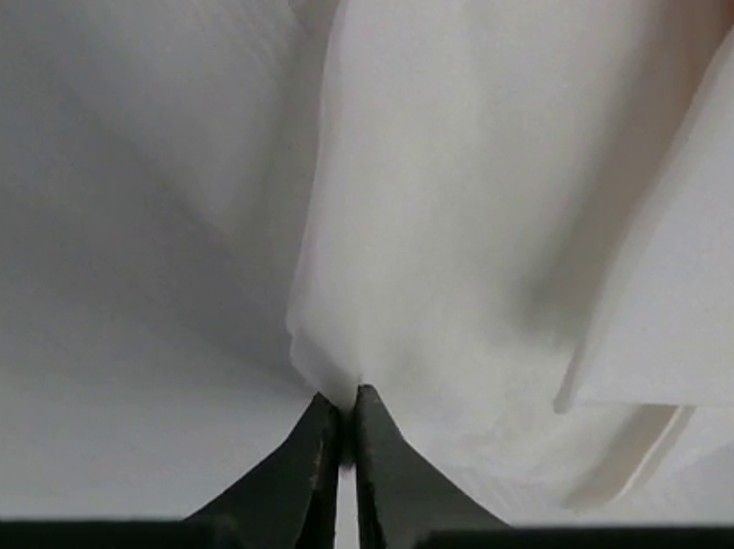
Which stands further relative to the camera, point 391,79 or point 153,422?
point 153,422

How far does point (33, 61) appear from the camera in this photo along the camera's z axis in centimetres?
10.2

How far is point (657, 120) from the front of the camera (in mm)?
124

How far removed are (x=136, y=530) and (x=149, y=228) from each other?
94 mm

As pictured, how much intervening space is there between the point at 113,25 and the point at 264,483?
6.9 cm

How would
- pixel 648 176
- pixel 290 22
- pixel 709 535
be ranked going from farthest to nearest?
pixel 648 176, pixel 290 22, pixel 709 535

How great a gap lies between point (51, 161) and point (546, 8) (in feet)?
0.270

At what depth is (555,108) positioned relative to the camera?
119 millimetres

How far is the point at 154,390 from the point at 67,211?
0.139 ft

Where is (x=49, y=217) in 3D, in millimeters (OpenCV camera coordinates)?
(-54, -10, 115)

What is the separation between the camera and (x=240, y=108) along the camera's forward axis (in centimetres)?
11.1

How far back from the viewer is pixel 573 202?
0.429ft

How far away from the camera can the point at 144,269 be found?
0.124 meters

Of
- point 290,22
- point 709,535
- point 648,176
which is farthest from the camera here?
point 648,176

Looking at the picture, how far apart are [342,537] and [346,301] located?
7.4 centimetres

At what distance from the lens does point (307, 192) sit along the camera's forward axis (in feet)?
0.396

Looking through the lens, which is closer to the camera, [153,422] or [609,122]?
[609,122]

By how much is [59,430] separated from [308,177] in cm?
7.7

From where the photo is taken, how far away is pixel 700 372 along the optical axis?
0.155 meters

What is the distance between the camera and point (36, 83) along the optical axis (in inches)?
4.08

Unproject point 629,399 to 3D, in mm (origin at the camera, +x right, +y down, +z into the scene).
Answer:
(59, 28, 154)

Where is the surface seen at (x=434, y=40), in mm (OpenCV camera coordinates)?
(10, -36, 110)
